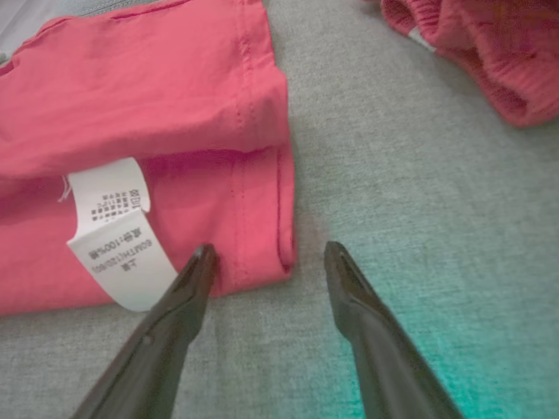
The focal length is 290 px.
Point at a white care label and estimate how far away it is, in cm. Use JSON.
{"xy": [118, 258], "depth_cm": 9.2}
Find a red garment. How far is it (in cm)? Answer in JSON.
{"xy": [62, 97], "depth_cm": 17.1}
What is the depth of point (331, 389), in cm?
8.4
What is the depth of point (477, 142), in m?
0.109
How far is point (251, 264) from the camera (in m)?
0.097
